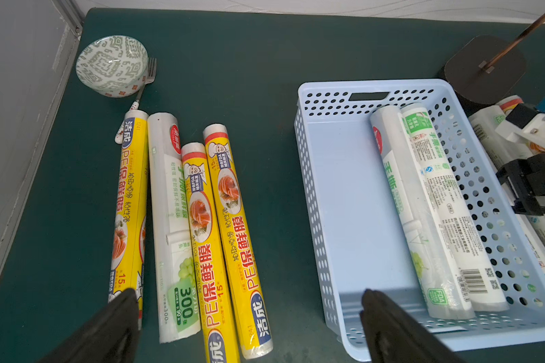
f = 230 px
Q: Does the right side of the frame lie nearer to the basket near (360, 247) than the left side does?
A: yes
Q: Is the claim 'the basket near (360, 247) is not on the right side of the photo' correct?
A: no
